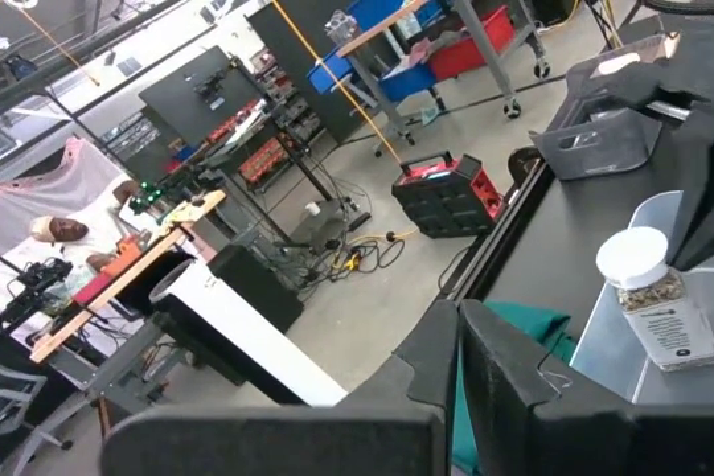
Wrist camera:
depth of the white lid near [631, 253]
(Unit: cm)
28cm
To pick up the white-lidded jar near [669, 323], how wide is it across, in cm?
4cm
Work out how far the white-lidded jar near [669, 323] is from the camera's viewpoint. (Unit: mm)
286mm
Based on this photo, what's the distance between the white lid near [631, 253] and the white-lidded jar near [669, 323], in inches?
2in
